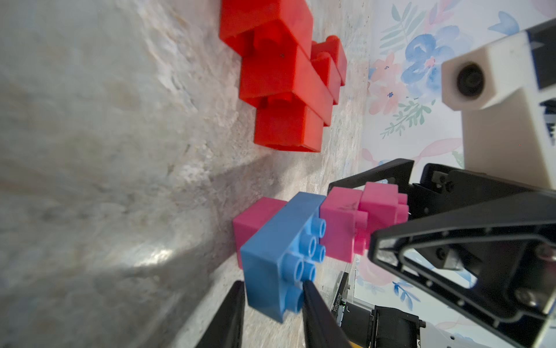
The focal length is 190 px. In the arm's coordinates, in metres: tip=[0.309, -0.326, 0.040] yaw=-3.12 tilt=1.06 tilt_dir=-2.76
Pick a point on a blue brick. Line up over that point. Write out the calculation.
Blue brick: at (281, 253)
Spot straight below the gripper: (235, 270)
Error right in the image ≈ -0.010 m (measured in the arm's xy plane; from this camera angle, the point appears right of the landing spot)
Error up in the image ≈ 0.025 m
Image right, in the arm's axes = (cos(yaw), sin(yaw)) = (cos(-3.12), sin(-3.12)) = (-1.000, -0.022)
Image up, in the arm's axes = (-sin(yaw), cos(yaw)) = (0.022, -1.000)
Move = error right × image right + error up × image up = -0.010 × (-1.000, -0.022) + 0.025 × (0.022, -1.000) = (0.011, -0.025) m
Target = tip + move = (0.309, -0.326) + (0.011, -0.025) = (0.320, -0.351) m
Length of the move = √(0.011² + (-0.025)²) = 0.027 m
Lined up before the move (within 0.02 m)? 0.027 ≥ 0.02, so no
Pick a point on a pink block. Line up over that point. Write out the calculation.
Pink block: at (248, 222)
Spot straight below the gripper: (235, 270)
Error right in the image ≈ 0.001 m
Error up in the image ≈ 0.028 m
Image right, in the arm's axes = (cos(yaw), sin(yaw)) = (cos(-3.12), sin(-3.12)) = (-1.000, -0.022)
Image up, in the arm's axes = (-sin(yaw), cos(yaw)) = (0.022, -1.000)
Move = error right × image right + error up × image up = 0.001 × (-1.000, -0.022) + 0.028 × (0.022, -1.000) = (0.000, -0.028) m
Target = tip + move = (0.309, -0.326) + (0.000, -0.028) = (0.309, -0.354) m
Length of the move = √(0.000² + (-0.028)²) = 0.028 m
Lined up before the move (within 0.02 m)? 0.028 ≥ 0.02, so no
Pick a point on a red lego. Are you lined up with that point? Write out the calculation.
Red lego: at (331, 46)
Spot straight below the gripper: (235, 270)
Error right in the image ≈ 0.073 m
Error up in the image ≈ 0.127 m
Image right, in the arm's axes = (cos(yaw), sin(yaw)) = (cos(-3.12), sin(-3.12)) = (-1.000, -0.022)
Image up, in the arm's axes = (-sin(yaw), cos(yaw)) = (0.022, -1.000)
Move = error right × image right + error up × image up = 0.073 × (-1.000, -0.022) + 0.127 × (0.022, -1.000) = (-0.070, -0.129) m
Target = tip + move = (0.309, -0.326) + (-0.070, -0.129) = (0.239, -0.455) m
Length of the move = √((-0.070)² + (-0.129)²) = 0.147 m
Lined up (within 0.02 m)? 0.147 ≥ 0.02, so no
